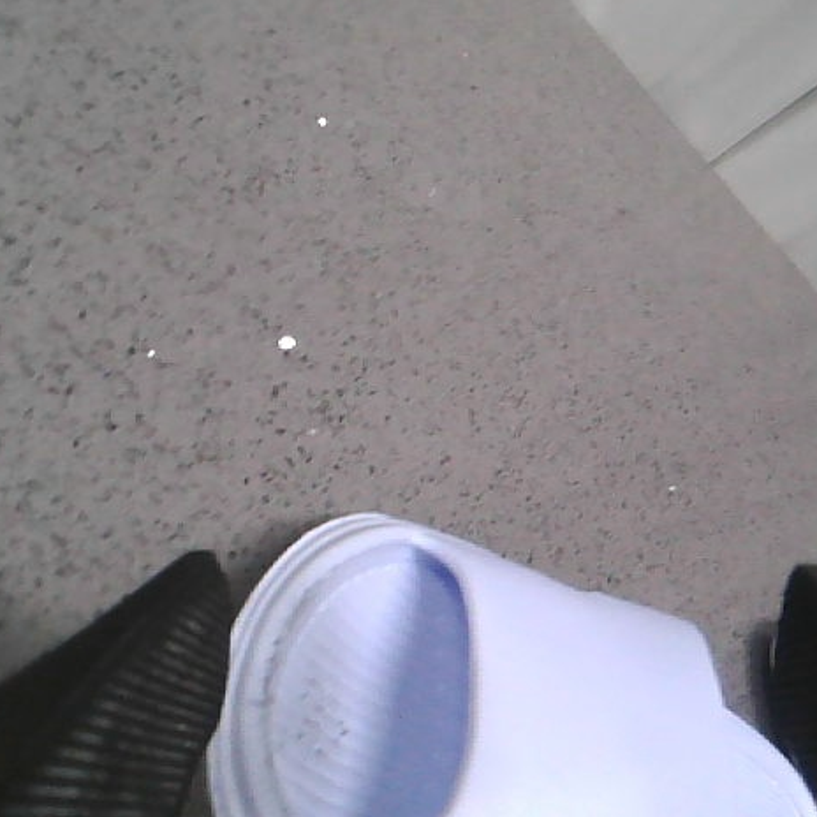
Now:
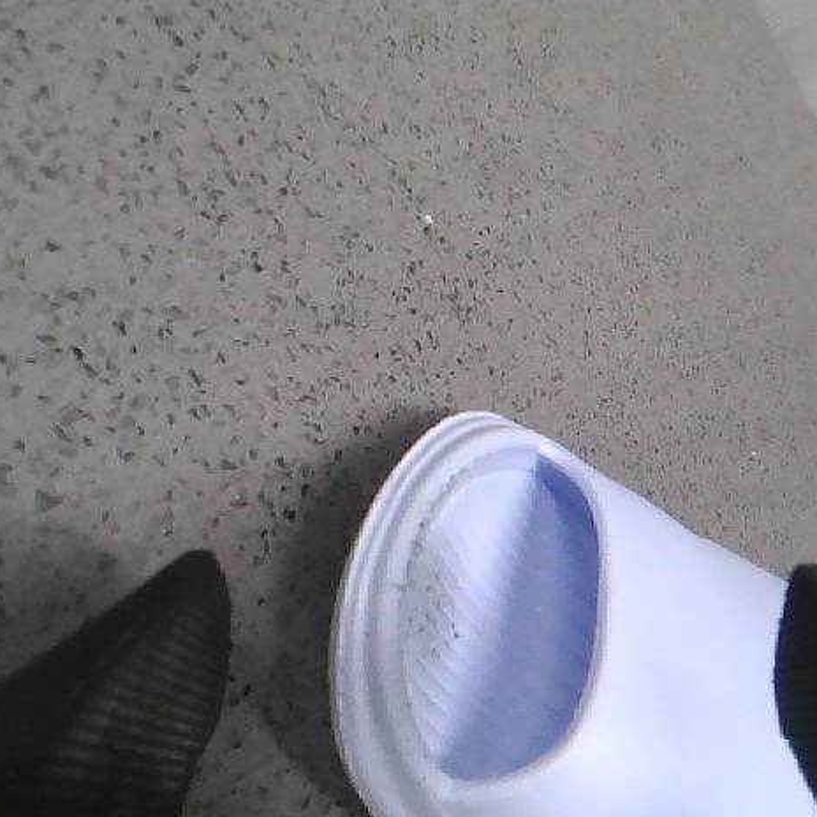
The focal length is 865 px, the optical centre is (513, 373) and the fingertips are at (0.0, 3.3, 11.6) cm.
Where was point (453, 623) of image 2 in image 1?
[340, 720]
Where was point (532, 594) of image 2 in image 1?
[430, 674]
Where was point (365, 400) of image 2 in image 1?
[238, 525]
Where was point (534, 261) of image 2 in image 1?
[406, 357]
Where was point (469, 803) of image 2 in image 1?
out of view
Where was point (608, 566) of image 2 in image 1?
[477, 642]
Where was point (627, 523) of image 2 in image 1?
[501, 596]
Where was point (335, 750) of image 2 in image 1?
out of view
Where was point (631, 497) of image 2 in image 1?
[508, 568]
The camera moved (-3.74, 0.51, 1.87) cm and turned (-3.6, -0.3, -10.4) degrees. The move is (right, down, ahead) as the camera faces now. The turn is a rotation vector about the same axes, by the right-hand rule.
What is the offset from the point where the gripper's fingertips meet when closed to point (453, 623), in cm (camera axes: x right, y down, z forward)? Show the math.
In image 1: (340, 720)
Lens distortion: small
Without the rotation = (340, 720) rotated by (3.6, 0.3, 10.4) degrees = (295, 623)
Shift in x = 295 − 453 = -158 px
Pixels from centre = 295 − 513 = -218 px
Depth = (focal length × move right − pixels from centre × move ahead) / shift = (865 × (-3.74) − (-218) × 1.87) / (-158) = (-3235.1 − (-407.66)) / (-158) = -2827.44 / (-158) = 17.9 cm
Right of the camera = (x − centre x) × depth / focal length = (453 − 513) × 17.9 / 865 = -1.2 cm
Down from the camera = (y − centre y) × depth / focal length = (623 − 373) × 17.9 / 865 = 5.2 cm
Offset = (right, down, depth) − fingertips = (-1.2, 5.2, 17.9) − (0.0, 3.3, 11.6) = (-1.2, 1.9, 6.3) cm
Between the fingers? no
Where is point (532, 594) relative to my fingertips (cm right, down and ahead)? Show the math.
In image 1: (430, 674)
Lens distortion: small
Without the rotation = (430, 674) rotated by (3.6, 0.3, 10.4) degrees = (389, 595)
Shift in x = 389 − 532 = -143 px
Pixels from centre = 389 − 513 = -124 px
Depth = (focal length × move right − pixels from centre × move ahead) / shift = (865 × (-3.74) − (-124) × 1.87) / (-143) = (-3235.1 − (-231.88)) / (-143) = -3003.22 / (-143) = 21.0 cm
Right of the camera = (x − centre x) × depth / focal length = (532 − 513) × 21.0 / 865 = 0.5 cm
Down from the camera = (y − centre y) × depth / focal length = (594 − 373) × 21.0 / 865 = 5.4 cm
Offset = (right, down, depth) − fingertips = (0.5, 5.4, 21.0) − (0.0, 3.3, 11.6) = (0.5, 2.1, 9.4) cm
Between the fingers? no
